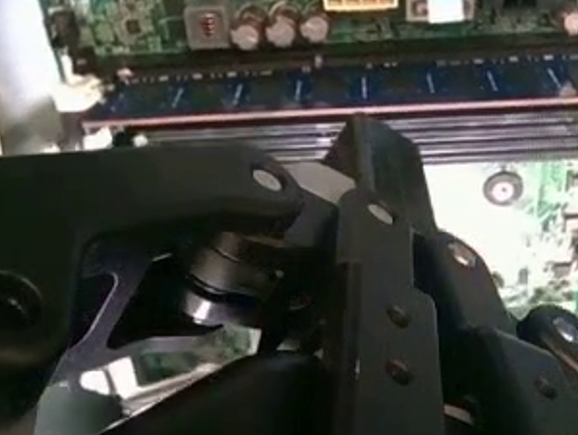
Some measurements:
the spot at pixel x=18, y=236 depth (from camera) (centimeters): 8.0
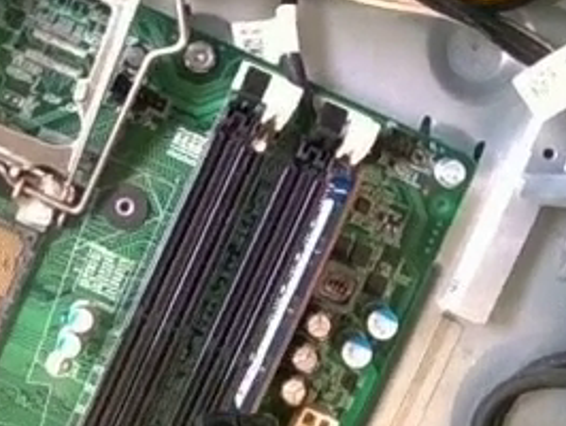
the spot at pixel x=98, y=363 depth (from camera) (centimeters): 21.8
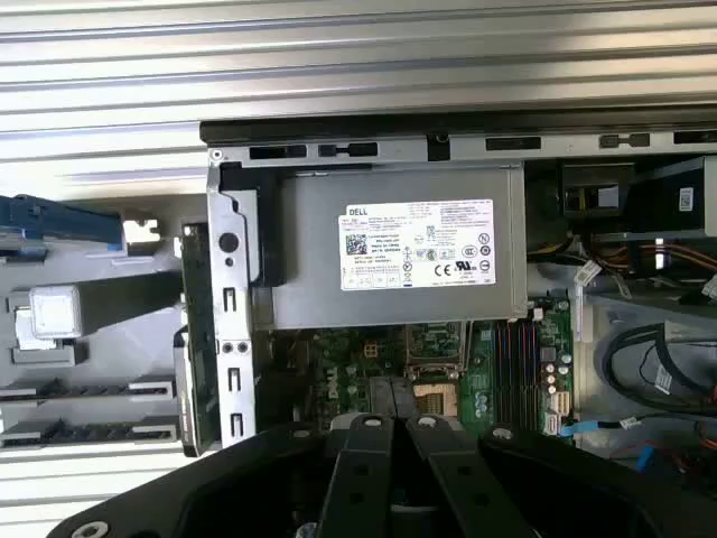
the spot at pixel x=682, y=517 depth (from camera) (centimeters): 7.8
